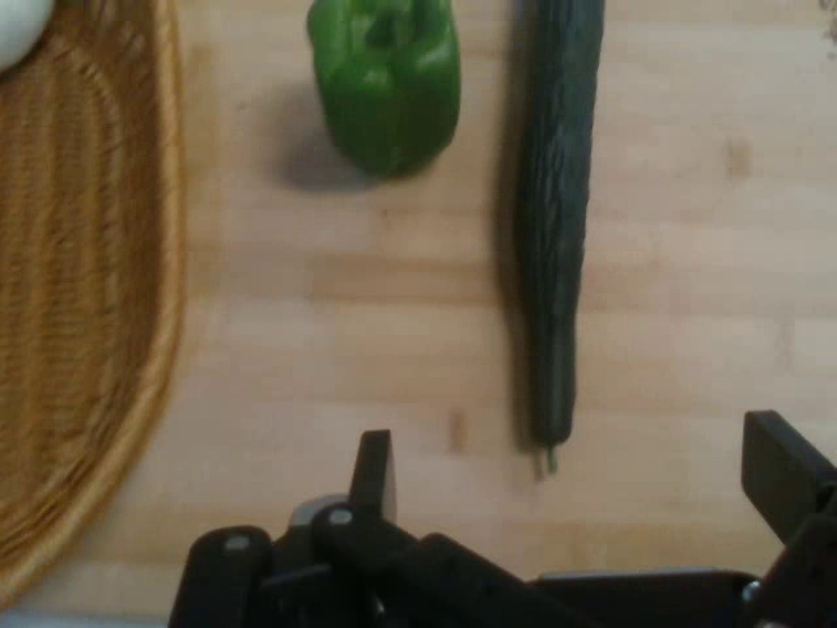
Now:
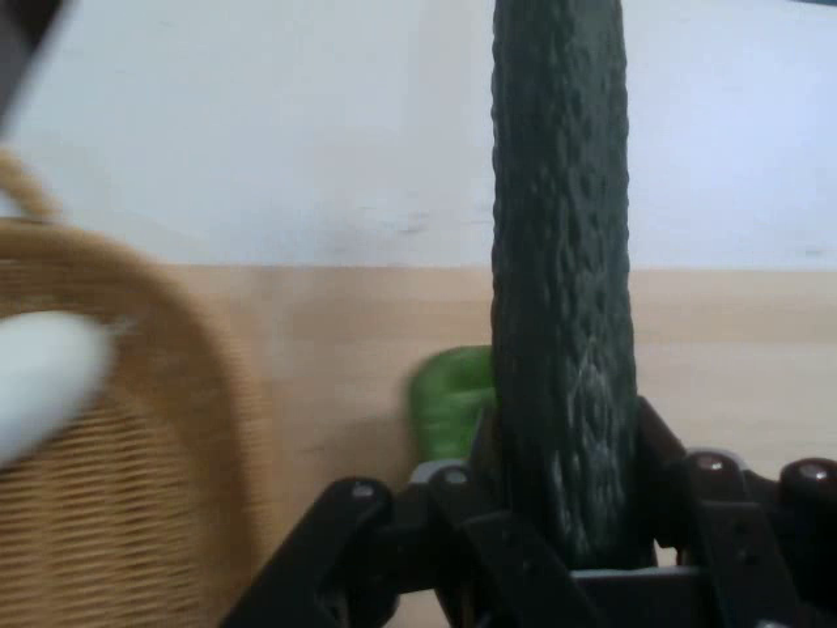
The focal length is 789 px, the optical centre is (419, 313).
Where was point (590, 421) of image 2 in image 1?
moved
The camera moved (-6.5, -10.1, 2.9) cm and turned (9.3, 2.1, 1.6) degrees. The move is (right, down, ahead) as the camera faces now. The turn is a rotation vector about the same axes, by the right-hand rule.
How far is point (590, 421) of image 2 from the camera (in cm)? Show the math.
Same point in image 1: it moved, so can't triangulate
Depth by eye ≈ 14.3 cm
